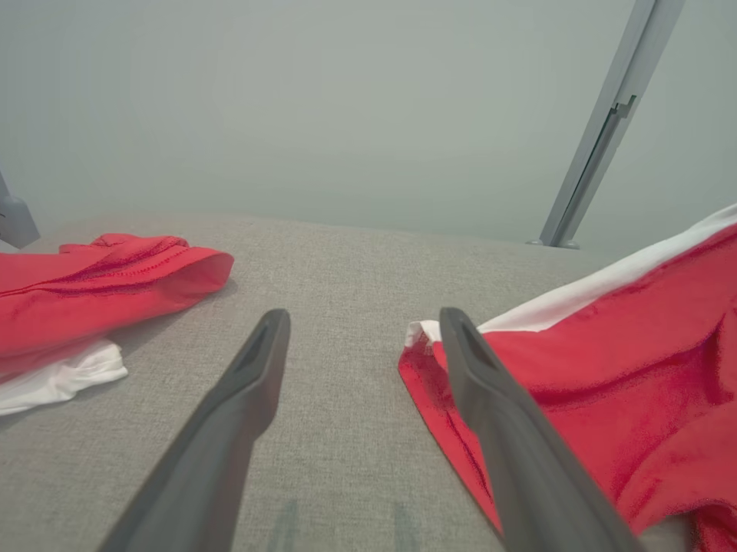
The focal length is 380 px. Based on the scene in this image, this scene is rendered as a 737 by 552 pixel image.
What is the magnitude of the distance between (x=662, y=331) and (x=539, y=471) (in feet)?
0.711

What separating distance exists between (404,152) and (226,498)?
2.024 feet

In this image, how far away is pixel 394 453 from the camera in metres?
0.182

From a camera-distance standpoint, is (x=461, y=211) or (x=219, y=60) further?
(x=461, y=211)

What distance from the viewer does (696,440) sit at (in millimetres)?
170

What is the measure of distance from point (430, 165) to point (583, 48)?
27.5 cm

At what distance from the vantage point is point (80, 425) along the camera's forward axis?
0.586 ft

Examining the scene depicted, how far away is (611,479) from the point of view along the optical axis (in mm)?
167

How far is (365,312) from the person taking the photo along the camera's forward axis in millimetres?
270

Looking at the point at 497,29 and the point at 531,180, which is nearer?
the point at 497,29

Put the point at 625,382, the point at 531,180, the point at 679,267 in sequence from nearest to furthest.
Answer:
1. the point at 625,382
2. the point at 679,267
3. the point at 531,180

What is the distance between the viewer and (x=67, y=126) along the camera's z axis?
0.584 metres

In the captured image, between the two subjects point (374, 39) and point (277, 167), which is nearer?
point (374, 39)

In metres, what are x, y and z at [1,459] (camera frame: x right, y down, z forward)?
(-0.168, 0.084, 0.161)

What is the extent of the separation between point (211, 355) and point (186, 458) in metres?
0.174

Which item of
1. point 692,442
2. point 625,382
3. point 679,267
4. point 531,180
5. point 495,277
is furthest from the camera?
point 531,180

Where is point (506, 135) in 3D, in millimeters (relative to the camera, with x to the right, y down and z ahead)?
(224, -228, 616)

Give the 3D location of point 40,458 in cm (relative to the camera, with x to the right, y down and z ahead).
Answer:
(-15.1, 8.4, 16.3)

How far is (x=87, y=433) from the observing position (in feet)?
0.576

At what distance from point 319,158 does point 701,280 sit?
530mm

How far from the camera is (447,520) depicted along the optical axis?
0.160 metres

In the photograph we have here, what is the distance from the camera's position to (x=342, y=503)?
161 mm

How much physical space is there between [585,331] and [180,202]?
2.129 ft
